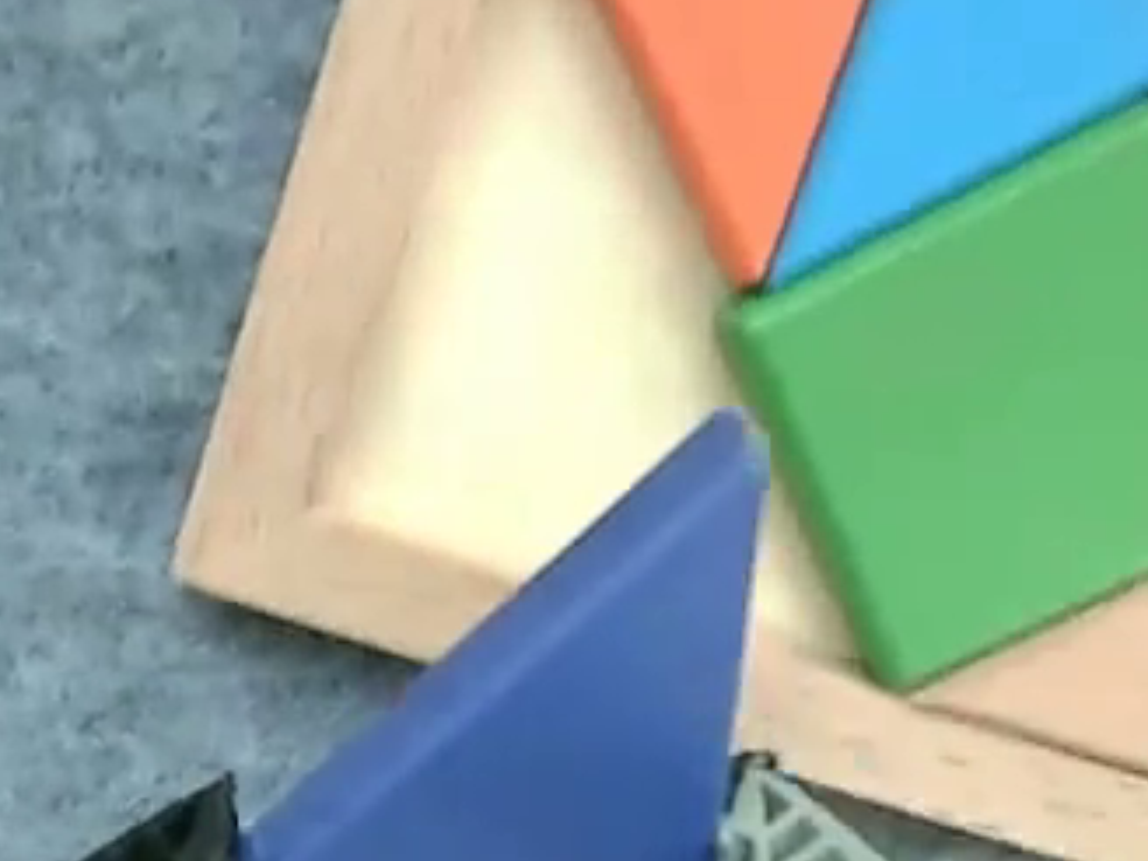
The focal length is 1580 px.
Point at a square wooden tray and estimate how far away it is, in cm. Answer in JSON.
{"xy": [477, 330], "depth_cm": 13.2}
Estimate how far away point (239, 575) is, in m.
0.131
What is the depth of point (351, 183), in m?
0.123
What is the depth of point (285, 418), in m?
0.128
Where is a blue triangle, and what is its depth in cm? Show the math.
Location: (1016, 26)
Endpoints: (869, 3), (1132, 99)
Size in pixels = sqrt((1132 - 869)**2 + (99 - 3)**2) = 280 px
Physical size ~ 2.1 cm
Depth = focal length * physical size / size in pixels = 1580 * 2.1 / 280 = 11.8 cm
